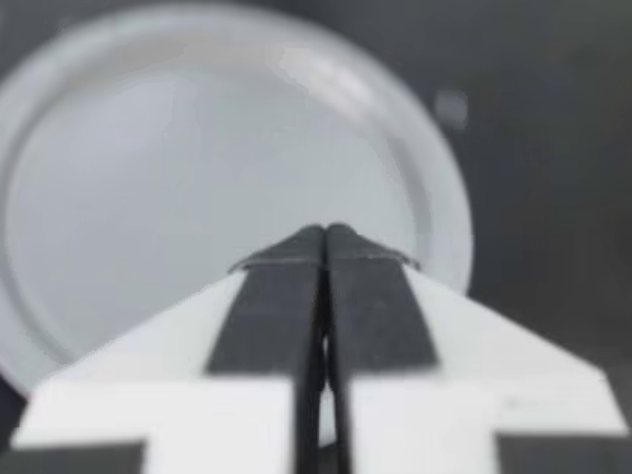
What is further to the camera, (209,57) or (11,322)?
(209,57)

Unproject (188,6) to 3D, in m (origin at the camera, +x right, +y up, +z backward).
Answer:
(-0.073, 0.133, -0.550)

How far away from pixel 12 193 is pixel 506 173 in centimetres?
26.6

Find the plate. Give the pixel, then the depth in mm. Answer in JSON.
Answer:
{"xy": [128, 194], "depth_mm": 488}

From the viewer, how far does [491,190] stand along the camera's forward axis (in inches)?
21.09

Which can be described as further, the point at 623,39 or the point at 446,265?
the point at 623,39

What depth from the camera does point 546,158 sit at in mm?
553

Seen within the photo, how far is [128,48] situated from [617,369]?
0.312m

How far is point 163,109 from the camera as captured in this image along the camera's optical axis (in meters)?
0.516

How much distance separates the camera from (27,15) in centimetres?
53.2

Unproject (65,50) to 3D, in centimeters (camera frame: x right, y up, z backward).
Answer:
(-13.3, 10.0, -51.2)

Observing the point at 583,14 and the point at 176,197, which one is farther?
the point at 583,14

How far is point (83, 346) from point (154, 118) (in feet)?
0.436

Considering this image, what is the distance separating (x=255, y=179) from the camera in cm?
50.5

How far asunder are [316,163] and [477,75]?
12.5 cm

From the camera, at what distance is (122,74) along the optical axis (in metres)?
0.522

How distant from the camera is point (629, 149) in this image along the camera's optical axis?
1.859 ft

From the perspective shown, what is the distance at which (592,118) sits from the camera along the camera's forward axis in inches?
22.54
